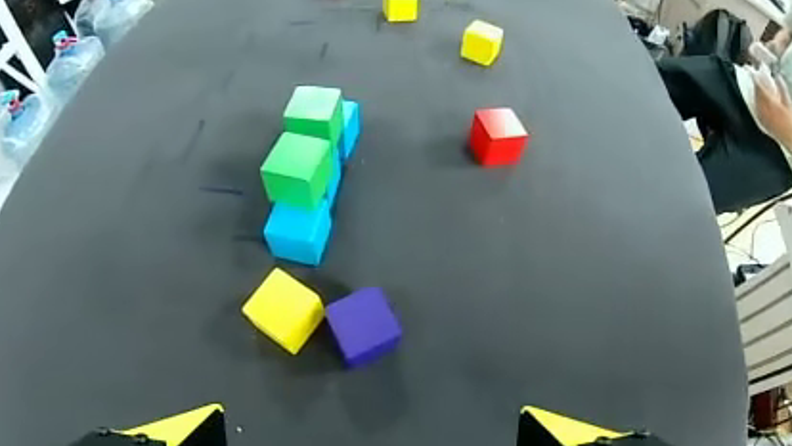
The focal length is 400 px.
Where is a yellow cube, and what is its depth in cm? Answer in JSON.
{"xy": [286, 309], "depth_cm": 20.3}
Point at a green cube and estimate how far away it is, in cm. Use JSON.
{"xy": [299, 165], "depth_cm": 20.7}
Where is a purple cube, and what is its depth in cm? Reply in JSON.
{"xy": [362, 322], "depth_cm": 20.0}
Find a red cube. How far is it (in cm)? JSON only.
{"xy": [498, 133], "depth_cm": 25.6}
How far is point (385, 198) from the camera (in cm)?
26.8
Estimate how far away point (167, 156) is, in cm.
29.3
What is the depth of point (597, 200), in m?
0.268
